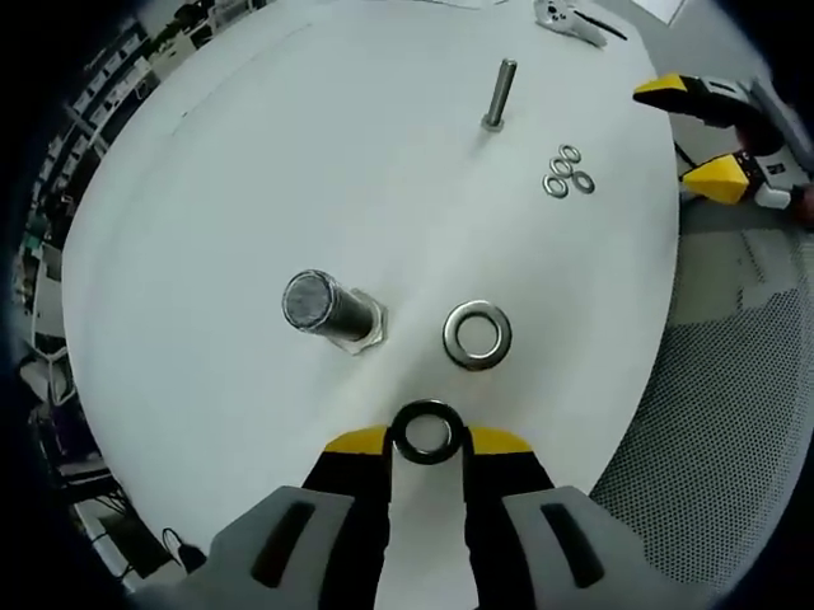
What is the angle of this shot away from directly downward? 10°
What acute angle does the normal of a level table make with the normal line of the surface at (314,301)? 6°
